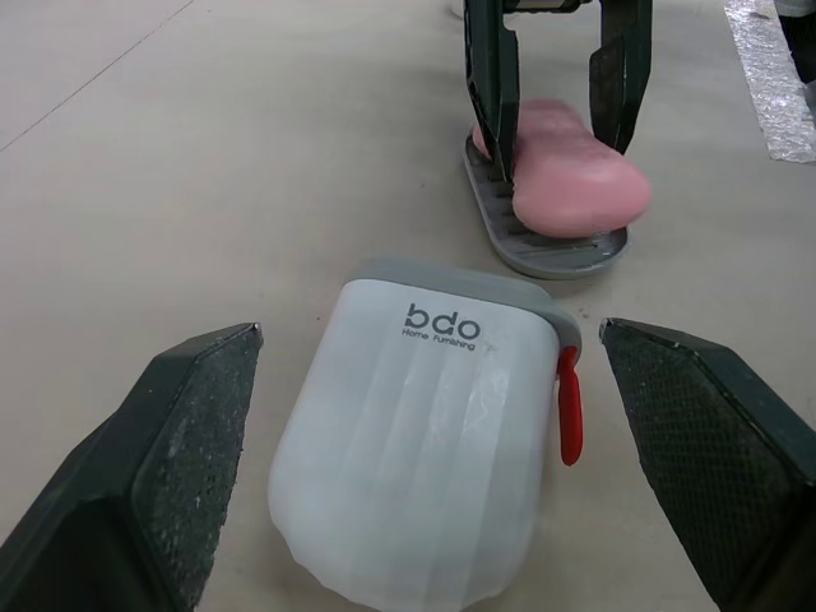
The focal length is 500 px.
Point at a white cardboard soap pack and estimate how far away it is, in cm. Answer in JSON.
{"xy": [406, 477], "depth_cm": 10.4}
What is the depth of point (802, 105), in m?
0.254
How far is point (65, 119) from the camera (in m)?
0.269
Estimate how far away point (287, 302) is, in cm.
17.9
